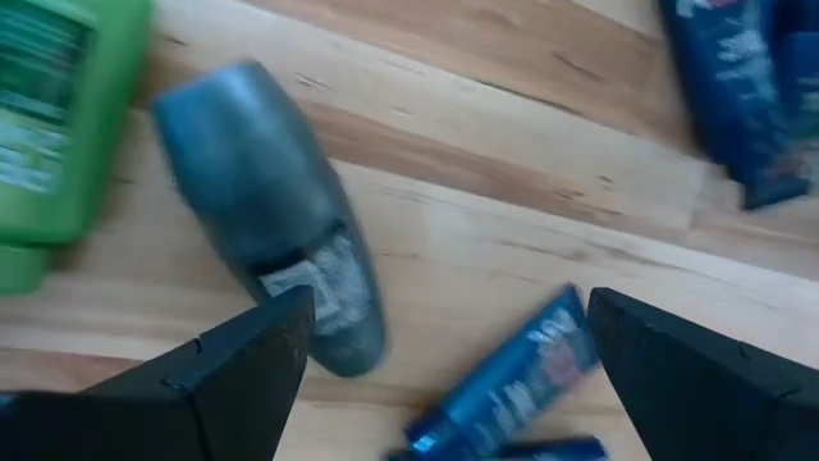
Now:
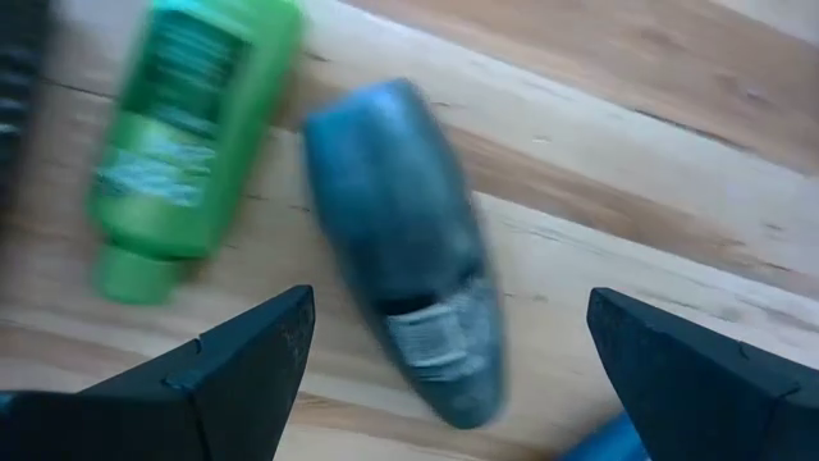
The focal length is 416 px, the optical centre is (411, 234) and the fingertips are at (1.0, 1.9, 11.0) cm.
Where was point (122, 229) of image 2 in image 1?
out of view
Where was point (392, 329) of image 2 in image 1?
[265, 289]
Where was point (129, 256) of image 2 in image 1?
out of view
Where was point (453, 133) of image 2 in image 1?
[314, 109]
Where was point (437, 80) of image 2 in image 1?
[296, 60]
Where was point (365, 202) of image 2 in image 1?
[223, 174]
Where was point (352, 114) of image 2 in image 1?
[202, 93]
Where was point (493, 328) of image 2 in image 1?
[363, 283]
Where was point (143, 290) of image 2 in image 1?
[11, 279]
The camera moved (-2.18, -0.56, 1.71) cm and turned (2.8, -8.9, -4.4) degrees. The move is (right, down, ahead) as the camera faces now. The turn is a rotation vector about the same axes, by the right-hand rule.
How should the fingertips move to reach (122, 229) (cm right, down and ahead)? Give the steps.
Match in image 1: out of view, so can't triangulate
Estimated depth ≈ 11.7 cm
Right of the camera = (x − centre x) × depth / focal length = (122 − 411) × 11.7 / 416 = -8.1 cm
Down from the camera = (y − centre y) × depth / focal length = (229 − 234) × 11.7 / 416 = -0.1 cm
From the fingertips = (right, down, depth) − fingertips = (-8.1, -0.1, 11.7) − (1.0, 1.9, 11.0) = (-9.1, -2.0, 0.7) cm
Between the fingers? no
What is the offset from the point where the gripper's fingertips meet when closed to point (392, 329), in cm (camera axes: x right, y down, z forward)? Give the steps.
Match in image 1: (265, 289)
Lens distortion: small
With the camera's turn undone = (265, 289) rotated by (-2.8, 8.9, 4.4) degrees = (329, 299)
Disparity in x = 329 − 392 = -63 px
Pixels from centre = 329 − 411 = -82 px
Depth = (focal length × move right − pixels from centre × move ahead) / disparity = (416 × (-2.18) − (-82) × 1.71) / (-63) = (-906.88 − (-140.22)) / (-63) = -766.66 / (-63) = 12.2 cm
Right of the camera = (x − centre x) × depth / focal length = (392 − 411) × 12.2 / 416 = -0.6 cm
Down from the camera = (y − centre y) × depth / focal length = (329 − 234) × 12.2 / 416 = 2.8 cm
From the fingertips = (right, down, depth) − fingertips = (-0.6, 2.8, 12.2) − (1.0, 1.9, 11.0) = (-1.6, 0.9, 1.2) cm
Between the fingers? maybe
